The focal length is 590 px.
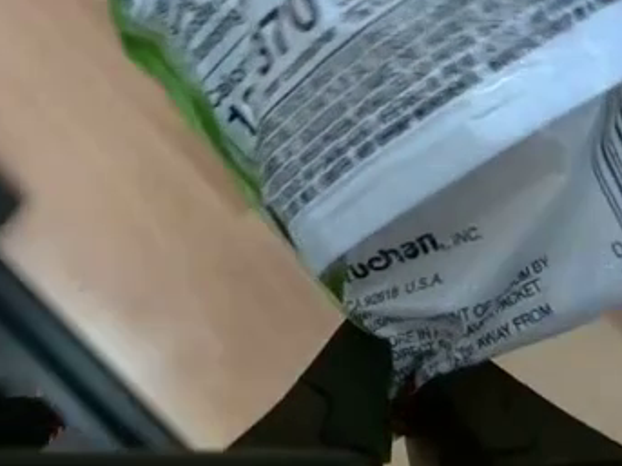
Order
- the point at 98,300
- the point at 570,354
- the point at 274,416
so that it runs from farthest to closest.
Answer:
1. the point at 98,300
2. the point at 570,354
3. the point at 274,416

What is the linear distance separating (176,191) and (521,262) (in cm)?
9.1

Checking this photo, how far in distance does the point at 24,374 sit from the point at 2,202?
0.05m

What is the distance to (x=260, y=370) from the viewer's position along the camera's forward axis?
14.3cm

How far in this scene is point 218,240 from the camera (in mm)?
139

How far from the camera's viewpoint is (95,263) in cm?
14.7

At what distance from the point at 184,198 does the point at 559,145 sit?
95 mm

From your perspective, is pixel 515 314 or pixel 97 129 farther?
pixel 97 129

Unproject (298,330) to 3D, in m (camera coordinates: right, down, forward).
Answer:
(-0.003, 0.023, 0.139)

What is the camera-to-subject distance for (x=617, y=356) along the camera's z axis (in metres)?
0.12

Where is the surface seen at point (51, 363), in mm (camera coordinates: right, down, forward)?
(-67, 34, 155)

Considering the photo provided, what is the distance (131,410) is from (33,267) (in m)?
0.04

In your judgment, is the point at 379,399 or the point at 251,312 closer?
the point at 379,399

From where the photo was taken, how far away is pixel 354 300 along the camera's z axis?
0.239 feet

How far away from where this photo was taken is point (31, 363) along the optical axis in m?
0.16

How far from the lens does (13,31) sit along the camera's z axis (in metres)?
0.14

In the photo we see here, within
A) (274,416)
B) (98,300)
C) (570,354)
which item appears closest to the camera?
(274,416)

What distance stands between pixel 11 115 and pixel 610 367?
0.489ft

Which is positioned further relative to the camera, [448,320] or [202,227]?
[202,227]

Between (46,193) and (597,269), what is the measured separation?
0.13 metres

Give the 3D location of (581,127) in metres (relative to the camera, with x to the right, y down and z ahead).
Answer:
(0.028, -0.011, 0.060)

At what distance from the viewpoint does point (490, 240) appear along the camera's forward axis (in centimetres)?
6.6

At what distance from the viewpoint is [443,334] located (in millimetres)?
73
